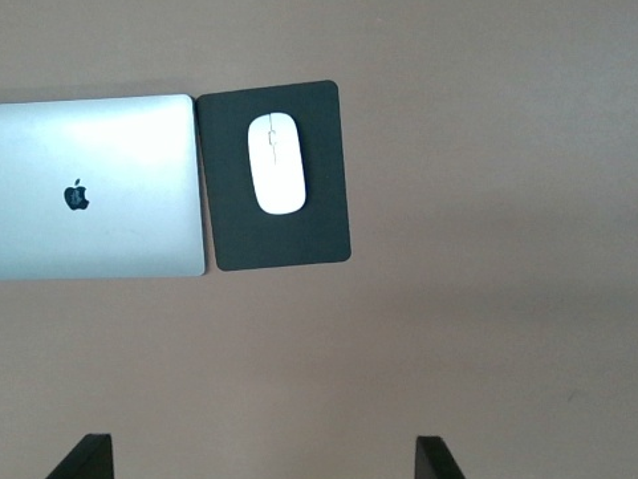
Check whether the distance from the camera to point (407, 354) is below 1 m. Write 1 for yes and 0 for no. 1
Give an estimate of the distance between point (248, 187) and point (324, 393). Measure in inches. 10.8 in.
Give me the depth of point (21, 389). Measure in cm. 65.3 cm.
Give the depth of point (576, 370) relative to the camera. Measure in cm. 63.6 cm.
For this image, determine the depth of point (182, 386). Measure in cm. 64.8 cm.
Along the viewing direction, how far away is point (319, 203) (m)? 0.608 m.
